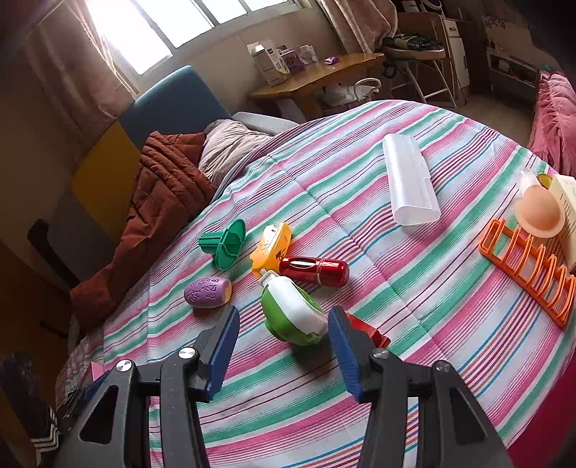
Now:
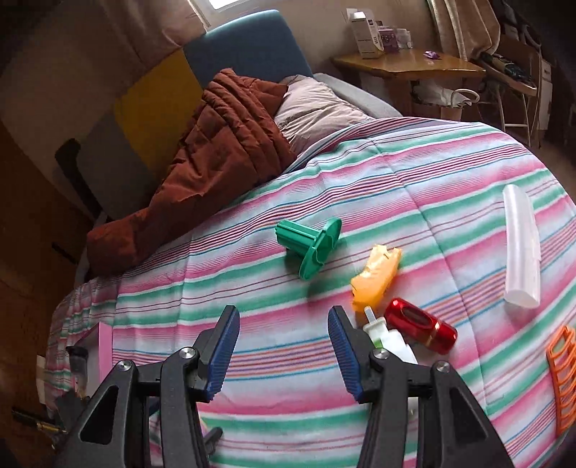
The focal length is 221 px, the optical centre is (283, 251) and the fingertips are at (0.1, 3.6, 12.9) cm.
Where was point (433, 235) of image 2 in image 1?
[319, 204]
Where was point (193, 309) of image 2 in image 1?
[158, 323]
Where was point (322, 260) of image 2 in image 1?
[234, 253]
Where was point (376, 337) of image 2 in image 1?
[266, 284]
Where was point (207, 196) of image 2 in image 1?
[154, 237]
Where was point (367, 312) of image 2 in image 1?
[262, 272]
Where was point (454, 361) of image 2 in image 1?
[359, 292]
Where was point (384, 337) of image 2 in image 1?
[272, 282]
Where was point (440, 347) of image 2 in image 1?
[334, 281]
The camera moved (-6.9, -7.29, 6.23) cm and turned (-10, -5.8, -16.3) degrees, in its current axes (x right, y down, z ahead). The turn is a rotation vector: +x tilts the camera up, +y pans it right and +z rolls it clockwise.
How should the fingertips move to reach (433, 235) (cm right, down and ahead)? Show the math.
Match in image 1: (319, 204)
Lens distortion: too large to triangulate
Depth ≈ 20.5 cm
Right of the camera ≈ 16.8 cm
Down from the camera ≈ -1.7 cm
Offset = (right, down, depth) - fingertips = (16.8, -1.7, 20.5) - (0.1, 3.6, 12.9) = (16.7, -5.3, 7.6) cm
Between the fingers? no
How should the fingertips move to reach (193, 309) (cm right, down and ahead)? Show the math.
Match in image 1: (158, 323)
Lens distortion: significant, but it mostly cancels in the depth
Corrected for the turn = (158, 323) rotated by (10, 5.8, 16.3) degrees = (180, 249)
Parallax in y = 249 - 309 = -60 px
Pixels from centre = 249 - 251 = -2 px
Depth = (focal length * move down - pixels from centre * move ahead) / parallax = (221 * (-7.29) - (-2) * 6.23) / (-60) = (-1611.09 - (-12.46)) / (-60) = -1598.63 / (-60) = 26.6 cm
Right of the camera ≈ -11.8 cm
Down from the camera ≈ 7.7 cm
Offset = (right, down, depth) - fingertips = (-11.8, 7.7, 26.6) - (0.1, 3.6, 12.9) = (-11.9, 4.1, 13.7) cm
Between the fingers? no
